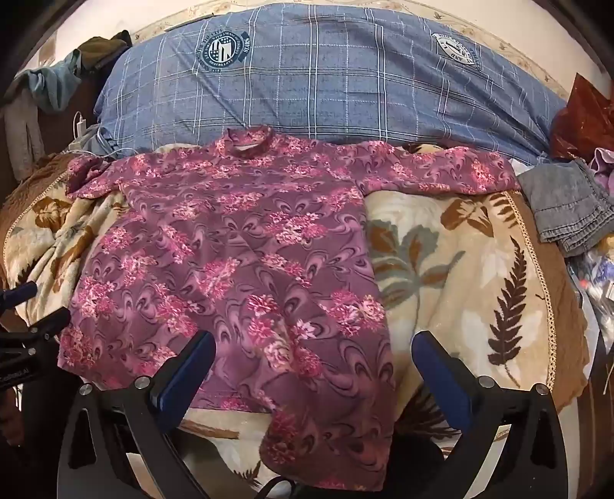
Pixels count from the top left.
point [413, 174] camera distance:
39.5 cm
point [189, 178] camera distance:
38.4 cm
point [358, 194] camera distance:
31.3 cm
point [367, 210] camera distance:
30.5 cm
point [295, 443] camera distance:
10.8 cm
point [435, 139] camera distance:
41.5 cm
